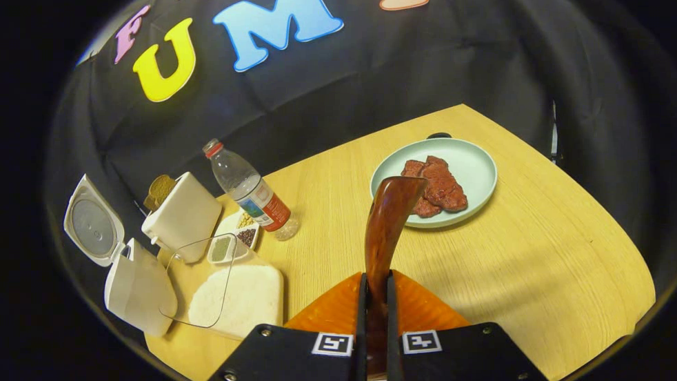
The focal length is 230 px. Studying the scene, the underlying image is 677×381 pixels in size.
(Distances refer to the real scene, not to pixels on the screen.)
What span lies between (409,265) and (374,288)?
0.139 meters

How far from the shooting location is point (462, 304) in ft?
0.546

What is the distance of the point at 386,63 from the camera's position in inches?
20.41

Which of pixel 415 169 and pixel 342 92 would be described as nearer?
pixel 415 169

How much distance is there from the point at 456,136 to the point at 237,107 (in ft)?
2.049

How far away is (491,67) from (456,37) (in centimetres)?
15.9

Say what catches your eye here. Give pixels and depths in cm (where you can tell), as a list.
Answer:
- clear water bottle [249,190]
- wooden desk [552,252]: 14.1 cm
- wooden spoon [387,221]
- pale green plate [476,166]: 27.5 cm
- white rice cooker [135,287]
- white rectangular container [183,215]

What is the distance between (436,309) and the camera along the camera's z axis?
86mm

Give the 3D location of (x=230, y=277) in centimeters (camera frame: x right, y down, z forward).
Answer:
(-19.8, 17.4, 33.1)

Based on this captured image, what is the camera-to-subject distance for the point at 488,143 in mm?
312

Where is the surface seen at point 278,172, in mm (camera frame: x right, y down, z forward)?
(-176, -55, 623)

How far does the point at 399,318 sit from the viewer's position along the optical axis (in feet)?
0.274

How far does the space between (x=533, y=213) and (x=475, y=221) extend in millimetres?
79

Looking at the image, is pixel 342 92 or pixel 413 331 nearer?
pixel 413 331

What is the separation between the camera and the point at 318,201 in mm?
424

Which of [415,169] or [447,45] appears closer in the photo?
[415,169]

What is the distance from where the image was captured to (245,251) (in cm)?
38.5

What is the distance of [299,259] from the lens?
12.98 inches
